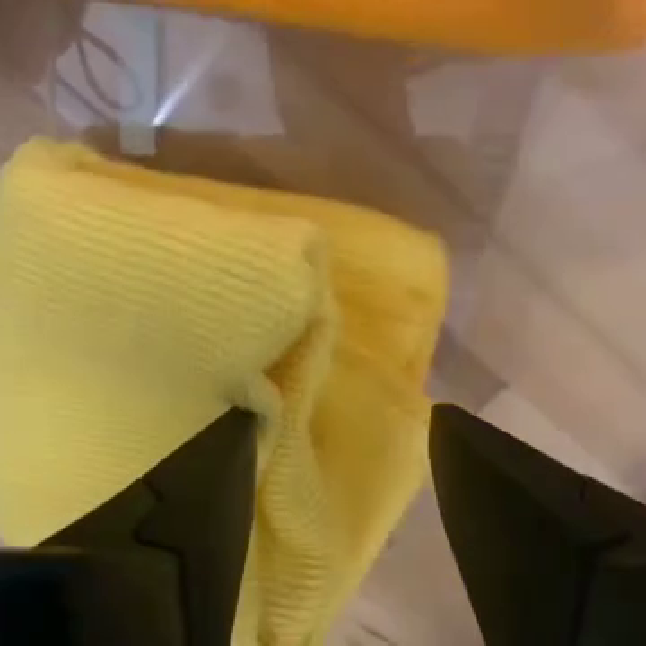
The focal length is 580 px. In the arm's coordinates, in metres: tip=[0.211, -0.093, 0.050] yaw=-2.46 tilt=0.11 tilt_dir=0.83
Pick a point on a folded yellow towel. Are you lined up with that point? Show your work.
Folded yellow towel: pixel (198, 323)
Where the gripper would land: (353, 384)
Offset right in the image ~ -0.029 m
Offset up in the image ~ 0.017 m
Image right, in the arm's axes = (cos(yaw), sin(yaw)) = (cos(-2.46), sin(-2.46)) = (-0.777, -0.630)
Image up, in the arm's axes = (-sin(yaw), cos(yaw)) = (0.630, -0.777)
Move = offset right * image right + offset up * image up = -0.029 * (-0.777, -0.630) + 0.017 * (0.630, -0.777) = (0.033, 0.005) m
Target = tip + move = (0.211, -0.093) + (0.033, 0.005) = (0.244, -0.088) m
Distance to move = sqrt(0.033**2 + 0.005**2) = 0.033 m
Lined up (within 0.02 m)? 0.033 >= 0.02, so no
